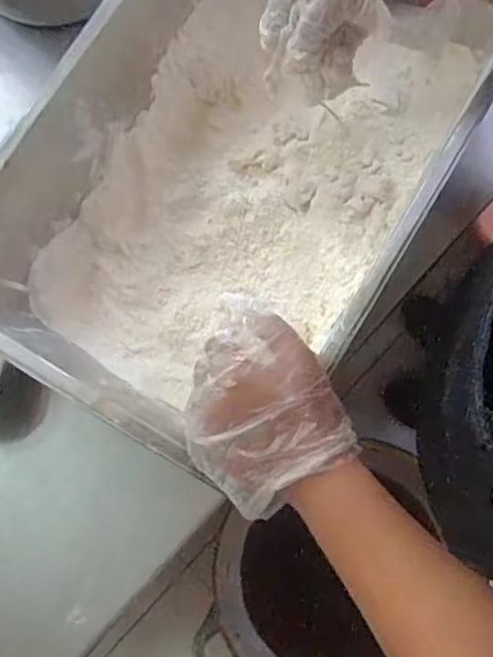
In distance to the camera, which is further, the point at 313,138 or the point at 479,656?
the point at 313,138

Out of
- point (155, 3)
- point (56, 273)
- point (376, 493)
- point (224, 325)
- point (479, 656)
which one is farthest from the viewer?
point (56, 273)

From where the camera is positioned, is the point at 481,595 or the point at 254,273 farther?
the point at 254,273

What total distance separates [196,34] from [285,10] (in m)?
0.17

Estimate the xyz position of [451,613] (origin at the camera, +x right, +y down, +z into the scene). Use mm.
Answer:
(130, 180, 348)

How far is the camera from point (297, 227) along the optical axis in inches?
22.89

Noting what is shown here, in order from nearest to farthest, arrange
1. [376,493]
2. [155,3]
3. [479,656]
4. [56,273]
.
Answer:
[479,656] < [376,493] < [155,3] < [56,273]

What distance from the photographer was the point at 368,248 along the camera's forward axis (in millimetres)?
536

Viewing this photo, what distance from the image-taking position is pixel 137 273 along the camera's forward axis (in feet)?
2.01

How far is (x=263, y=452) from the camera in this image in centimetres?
40.3

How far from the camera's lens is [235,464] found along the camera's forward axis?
0.41 meters

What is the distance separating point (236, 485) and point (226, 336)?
0.353 ft

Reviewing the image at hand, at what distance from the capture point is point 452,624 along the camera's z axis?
343 millimetres

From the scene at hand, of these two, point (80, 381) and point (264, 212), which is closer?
point (80, 381)

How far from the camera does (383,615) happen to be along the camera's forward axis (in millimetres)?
349

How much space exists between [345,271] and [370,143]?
0.15m

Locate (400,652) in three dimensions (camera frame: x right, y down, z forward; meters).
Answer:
(0.094, 0.194, 0.336)

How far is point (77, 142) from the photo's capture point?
564 mm

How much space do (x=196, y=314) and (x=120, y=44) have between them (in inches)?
10.38

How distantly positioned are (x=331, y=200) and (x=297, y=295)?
10.3 centimetres

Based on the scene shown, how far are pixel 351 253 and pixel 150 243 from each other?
21.6cm

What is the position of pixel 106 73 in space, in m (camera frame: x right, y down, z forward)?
(-0.127, -0.241, 0.564)

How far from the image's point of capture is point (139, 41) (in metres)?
0.57
